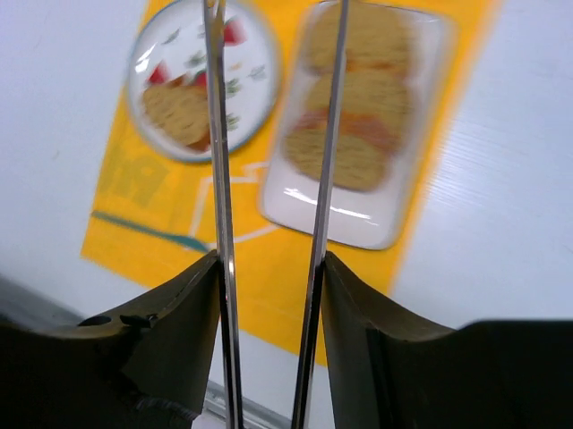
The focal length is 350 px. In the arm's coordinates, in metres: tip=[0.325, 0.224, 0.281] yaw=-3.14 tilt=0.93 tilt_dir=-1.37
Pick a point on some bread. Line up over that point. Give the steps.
Bread: pixel (361, 165)
Going straight down, the gripper lands at: (338, 237)
Gap right in the picture ≈ 0.026 m
Gap up in the picture ≈ 0.075 m
Picture right, in the arm's axes = (cos(yaw), sin(yaw)) = (cos(-3.14), sin(-3.14)) = (-1.000, -0.002)
Picture up, in the arm's axes = (-sin(yaw), cos(yaw)) = (0.002, -1.000)
Move = gap right × picture right + gap up × picture up = 0.026 × (-1.000, -0.002) + 0.075 × (0.002, -1.000) = (-0.026, -0.075) m
New position = tip + move = (0.325, 0.224) + (-0.026, -0.075) = (0.299, 0.149) m
Length of the move = √((-0.026)² + (-0.075)²) = 0.079 m
Lined up before moving (within 0.02 m)? 0.079 ≥ 0.02, so no
